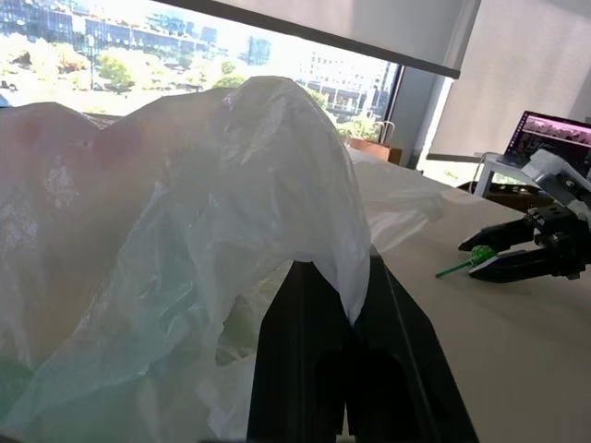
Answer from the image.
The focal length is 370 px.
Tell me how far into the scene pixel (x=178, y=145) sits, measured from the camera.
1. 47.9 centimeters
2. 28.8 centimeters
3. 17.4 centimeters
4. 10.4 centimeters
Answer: 4
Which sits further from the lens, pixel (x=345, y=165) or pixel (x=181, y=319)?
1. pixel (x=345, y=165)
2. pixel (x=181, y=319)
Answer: 2
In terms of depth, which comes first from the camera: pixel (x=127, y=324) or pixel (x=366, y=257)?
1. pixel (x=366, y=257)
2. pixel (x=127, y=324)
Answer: 1
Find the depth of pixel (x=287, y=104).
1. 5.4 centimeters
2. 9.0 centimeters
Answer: 2
